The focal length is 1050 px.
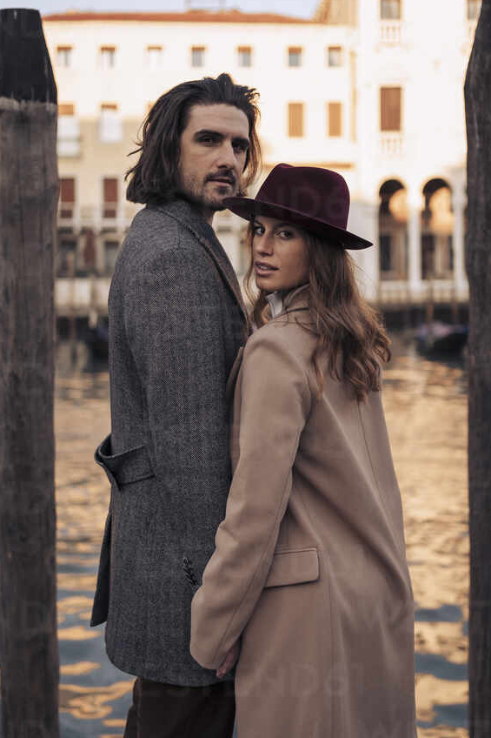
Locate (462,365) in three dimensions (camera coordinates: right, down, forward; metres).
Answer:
(5.12, -0.09, 24.55)

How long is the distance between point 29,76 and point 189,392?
4.79 feet

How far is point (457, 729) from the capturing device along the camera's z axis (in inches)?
168

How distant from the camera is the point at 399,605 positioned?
6.23 ft

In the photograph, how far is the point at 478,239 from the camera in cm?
267

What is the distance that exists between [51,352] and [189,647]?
134 centimetres

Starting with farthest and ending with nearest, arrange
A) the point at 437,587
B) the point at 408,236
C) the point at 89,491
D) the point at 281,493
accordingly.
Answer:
the point at 408,236 > the point at 89,491 > the point at 437,587 > the point at 281,493

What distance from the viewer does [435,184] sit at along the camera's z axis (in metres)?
33.3

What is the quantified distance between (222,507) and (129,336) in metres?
0.36

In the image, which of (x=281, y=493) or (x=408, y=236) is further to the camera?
(x=408, y=236)

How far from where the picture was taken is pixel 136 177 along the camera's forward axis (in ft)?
6.97

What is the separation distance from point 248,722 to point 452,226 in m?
32.1

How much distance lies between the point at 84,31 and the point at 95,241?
6.43 meters

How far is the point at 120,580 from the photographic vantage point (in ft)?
6.64

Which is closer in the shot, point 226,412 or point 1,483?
point 226,412

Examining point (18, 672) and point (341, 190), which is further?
point (18, 672)

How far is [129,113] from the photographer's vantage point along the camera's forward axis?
32994 millimetres

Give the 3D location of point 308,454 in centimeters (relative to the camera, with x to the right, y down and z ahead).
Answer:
(11, 15, 182)

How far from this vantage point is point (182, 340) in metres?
1.86

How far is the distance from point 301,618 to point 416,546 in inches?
221

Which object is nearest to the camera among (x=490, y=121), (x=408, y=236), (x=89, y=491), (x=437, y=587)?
(x=490, y=121)

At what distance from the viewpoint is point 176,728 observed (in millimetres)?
1916

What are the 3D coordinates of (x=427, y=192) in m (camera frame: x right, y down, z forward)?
(5.85, -5.67, 33.53)
